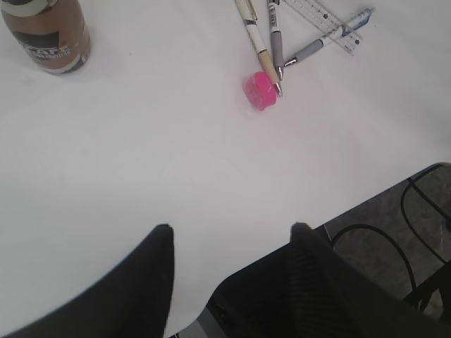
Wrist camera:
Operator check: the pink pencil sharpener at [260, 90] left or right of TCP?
right
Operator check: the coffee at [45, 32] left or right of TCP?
left
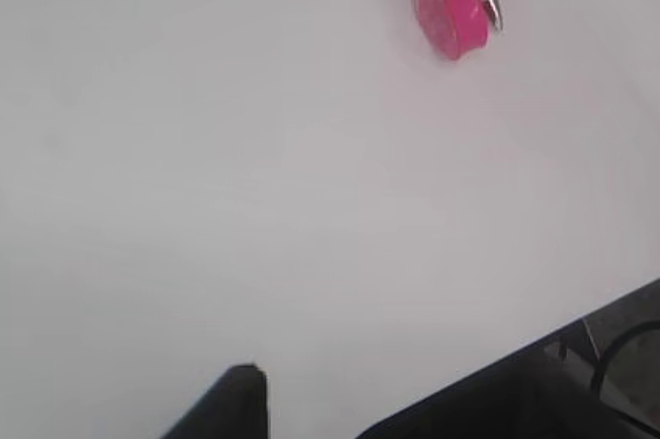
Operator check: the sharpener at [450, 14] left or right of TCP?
right
